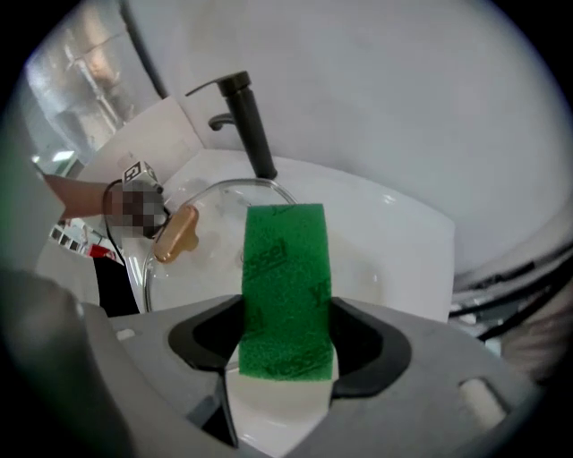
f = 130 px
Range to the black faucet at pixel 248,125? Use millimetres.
162
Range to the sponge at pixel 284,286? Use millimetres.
91
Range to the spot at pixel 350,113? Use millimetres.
151
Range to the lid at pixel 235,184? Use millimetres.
259
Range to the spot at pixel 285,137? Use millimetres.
239
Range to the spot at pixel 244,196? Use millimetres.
252
